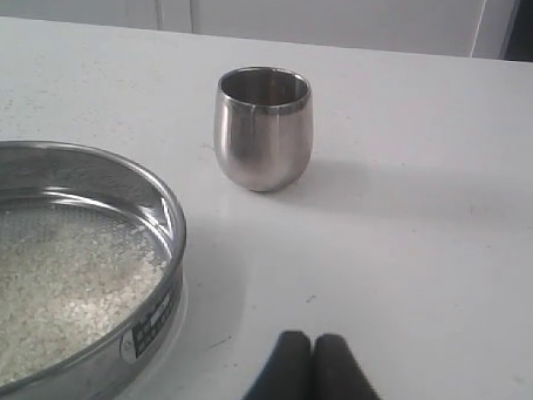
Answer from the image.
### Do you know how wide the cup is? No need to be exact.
~7 cm

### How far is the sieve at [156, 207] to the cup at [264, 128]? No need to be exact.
~9 cm

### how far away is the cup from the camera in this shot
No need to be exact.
~40 cm

